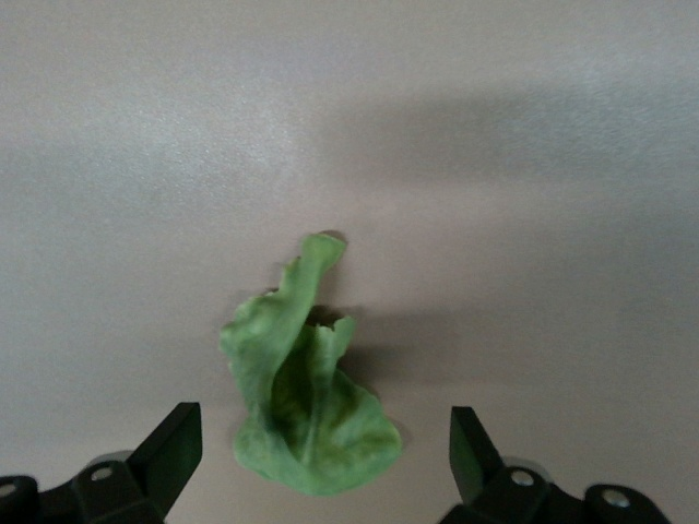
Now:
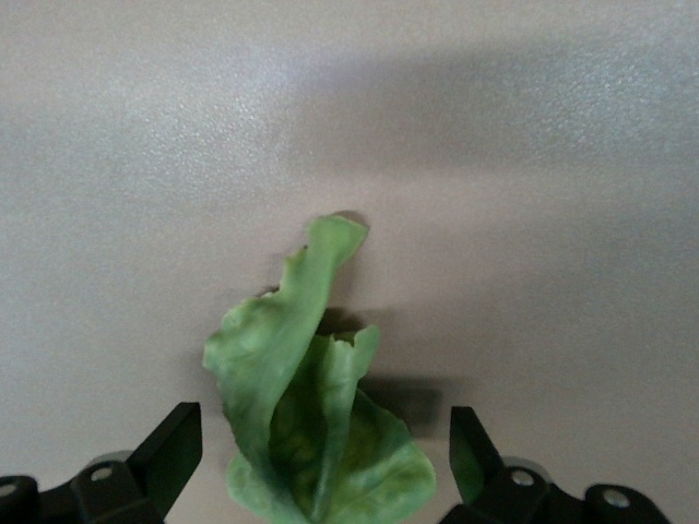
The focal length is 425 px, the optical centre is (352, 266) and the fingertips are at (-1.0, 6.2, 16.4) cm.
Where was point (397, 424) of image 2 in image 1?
[370, 398]
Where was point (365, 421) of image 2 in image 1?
[344, 394]
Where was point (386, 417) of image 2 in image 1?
[361, 393]
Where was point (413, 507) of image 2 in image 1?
[382, 464]
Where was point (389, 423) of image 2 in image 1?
[363, 397]
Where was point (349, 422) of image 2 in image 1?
[331, 391]
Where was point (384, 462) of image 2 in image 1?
[360, 428]
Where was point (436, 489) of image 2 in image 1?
[401, 452]
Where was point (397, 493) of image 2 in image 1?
[369, 452]
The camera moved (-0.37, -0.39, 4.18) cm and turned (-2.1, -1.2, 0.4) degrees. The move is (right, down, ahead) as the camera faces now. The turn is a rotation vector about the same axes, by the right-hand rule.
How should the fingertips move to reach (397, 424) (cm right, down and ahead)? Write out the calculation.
Match in image 1: (370, 398)
Lens distortion: small
Corrected for the turn = (370, 398) rotated by (2.1, 1.2, -0.4) degrees = (380, 381)
Disparity in y = 381 - 424 = -43 px
Pixels from centre = 381 - 266 = 115 px
Depth = (focal length · move down - pixels from centre · move ahead) / disparity = (425 · (-0.39) - 115 · 4.18) / (-43) = (-165.75 - 480.7) / (-43) = -646.45 / (-43) = 15.0 cm
Right of the camera = (x - centre x) · depth / focal length = (397 - 352) · 15.0 / 425 = 1.6 cm
Down from the camera = (y - centre y) · depth / focal length = (424 - 266) · 15.0 / 425 = 5.6 cm
Offset = (right, down, depth) - fingertips = (1.6, 5.6, 15.0) - (-1.0, 6.2, 16.4) = (2.6, -0.6, -1.4) cm
Would closing now pinch that exact spot? maybe
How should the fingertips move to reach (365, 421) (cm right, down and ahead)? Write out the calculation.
Match in image 1: (344, 394)
Lens distortion: small
Corrected for the turn = (344, 394) rotated by (2.1, 1.2, -0.4) degrees = (354, 377)
Disparity in y = 377 - 421 = -44 px
Pixels from centre = 377 - 266 = 111 px
Depth = (focal length · move down - pixels from centre · move ahead) / disparity = (425 · (-0.39) - 111 · 4.18) / (-44) = (-165.75 - 463.98) / (-44) = -629.73 / (-44) = 14.3 cm
Right of the camera = (x - centre x) · depth / focal length = (365 - 352) · 14.3 / 425 = 0.4 cm
Down from the camera = (y - centre y) · depth / focal length = (421 - 266) · 14.3 / 425 = 5.2 cm
Offset = (right, down, depth) - fingertips = (0.4, 5.2, 14.3) - (-1.0, 6.2, 16.4) = (1.4, -1.0, -2.1) cm
Would closing now pinch that exact spot? maybe
